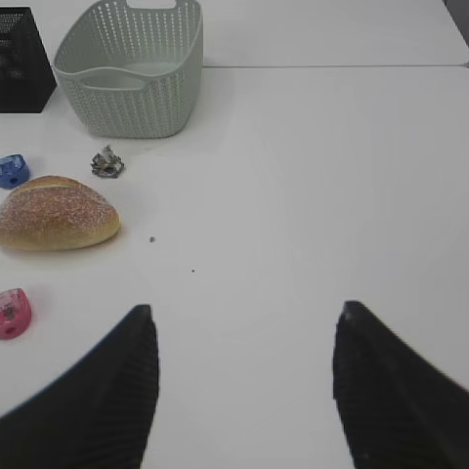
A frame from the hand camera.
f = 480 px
(1) Of the gripper's right or left sides in the wrist camera view, which one has the pink sharpener?
Solution: Left
(2) Which side edge, left or right, could the pink sharpener reach only after the longer sideways trip?
Solution: Right
